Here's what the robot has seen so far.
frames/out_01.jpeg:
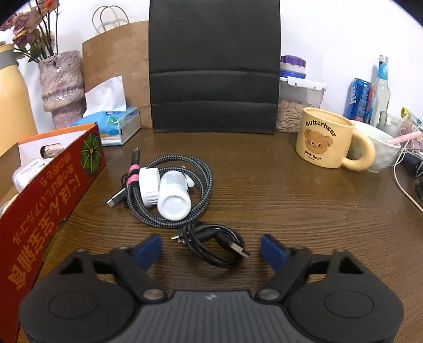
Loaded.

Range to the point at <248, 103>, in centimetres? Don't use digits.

thirty-five centimetres

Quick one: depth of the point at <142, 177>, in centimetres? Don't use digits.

eighteen centimetres

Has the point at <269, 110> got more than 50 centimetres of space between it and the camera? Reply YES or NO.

NO

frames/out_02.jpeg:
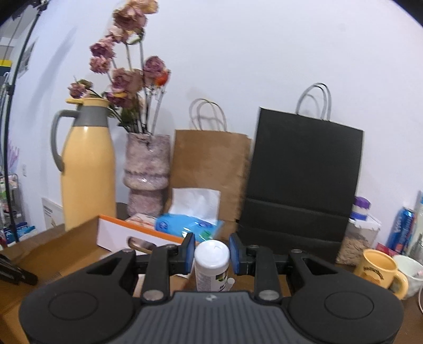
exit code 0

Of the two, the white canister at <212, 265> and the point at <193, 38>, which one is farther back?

the point at <193, 38>

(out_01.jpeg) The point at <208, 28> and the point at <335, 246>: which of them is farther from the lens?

the point at <208, 28>

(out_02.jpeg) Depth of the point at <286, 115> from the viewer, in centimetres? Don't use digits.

thirty-nine centimetres

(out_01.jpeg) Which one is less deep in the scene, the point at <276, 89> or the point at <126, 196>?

the point at <126, 196>

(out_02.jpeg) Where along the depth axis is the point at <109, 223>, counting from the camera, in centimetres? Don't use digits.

thirty-five centimetres

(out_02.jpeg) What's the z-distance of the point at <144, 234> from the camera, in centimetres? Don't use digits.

thirty-four centimetres

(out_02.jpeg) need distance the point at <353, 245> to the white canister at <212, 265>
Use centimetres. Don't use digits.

forty-five centimetres

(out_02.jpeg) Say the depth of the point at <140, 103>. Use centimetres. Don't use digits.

forty-eight centimetres

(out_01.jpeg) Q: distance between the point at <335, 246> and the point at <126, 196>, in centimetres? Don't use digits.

twenty-two centimetres

